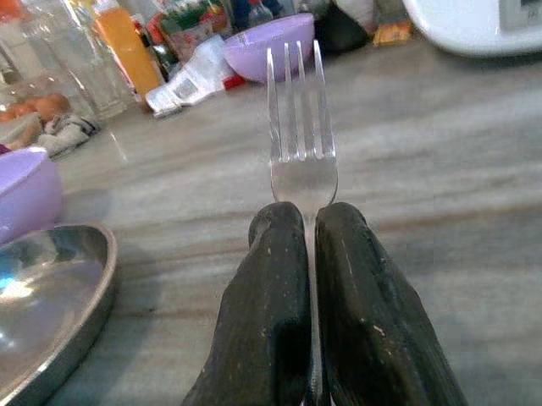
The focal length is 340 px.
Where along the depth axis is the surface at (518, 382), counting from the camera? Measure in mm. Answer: Roughly 104 mm from the viewpoint.
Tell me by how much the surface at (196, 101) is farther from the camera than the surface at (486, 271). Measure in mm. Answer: It's 376 mm deeper.
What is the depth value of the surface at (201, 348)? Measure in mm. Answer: 149 mm.
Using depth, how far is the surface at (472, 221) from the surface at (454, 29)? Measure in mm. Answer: About 211 mm.
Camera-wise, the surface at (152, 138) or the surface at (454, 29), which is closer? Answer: The surface at (454, 29) is closest.
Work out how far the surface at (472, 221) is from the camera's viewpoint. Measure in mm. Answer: About 161 mm.
